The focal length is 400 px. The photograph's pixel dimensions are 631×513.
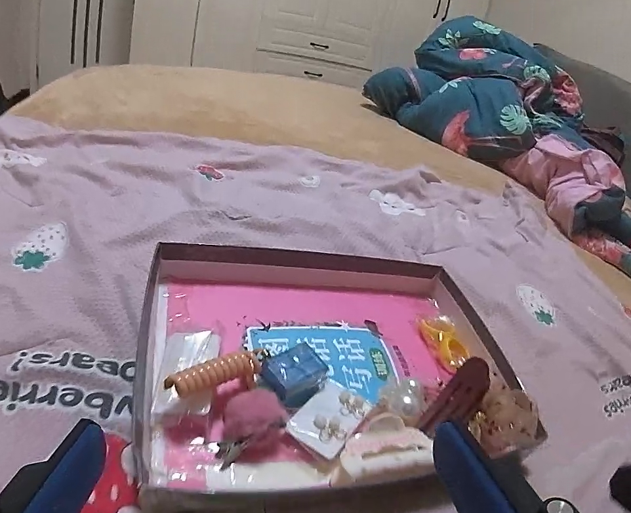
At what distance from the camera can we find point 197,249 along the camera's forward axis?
35.3 centimetres

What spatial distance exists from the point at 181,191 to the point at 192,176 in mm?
35

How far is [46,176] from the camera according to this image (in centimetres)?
44.3

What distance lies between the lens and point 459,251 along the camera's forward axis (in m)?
0.549

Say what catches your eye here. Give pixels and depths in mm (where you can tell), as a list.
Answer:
- shallow box [294,268]: 392 mm
- yellow clip [442,342]: 363 mm
- orange spiral hair tie [209,373]
- pink pompom clip [255,414]: 230 mm
- small blue box [294,373]: 272 mm
- earring card [327,426]: 255 mm

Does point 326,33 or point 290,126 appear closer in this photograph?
point 290,126

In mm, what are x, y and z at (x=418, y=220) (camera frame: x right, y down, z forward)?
(152, -55, 583)

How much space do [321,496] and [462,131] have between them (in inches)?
47.19

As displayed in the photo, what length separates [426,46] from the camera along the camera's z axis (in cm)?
134.0

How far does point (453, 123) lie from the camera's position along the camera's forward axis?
118.0cm

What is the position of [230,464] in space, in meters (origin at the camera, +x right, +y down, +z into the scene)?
(-0.051, 0.129, 0.223)

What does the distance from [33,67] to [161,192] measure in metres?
3.146

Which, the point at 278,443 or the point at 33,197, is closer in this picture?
the point at 278,443

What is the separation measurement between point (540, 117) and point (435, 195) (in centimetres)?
72.7

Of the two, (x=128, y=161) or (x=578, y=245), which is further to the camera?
(x=578, y=245)

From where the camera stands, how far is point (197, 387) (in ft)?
0.744

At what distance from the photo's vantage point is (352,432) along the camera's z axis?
25.8 cm

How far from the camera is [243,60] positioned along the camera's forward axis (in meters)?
2.385
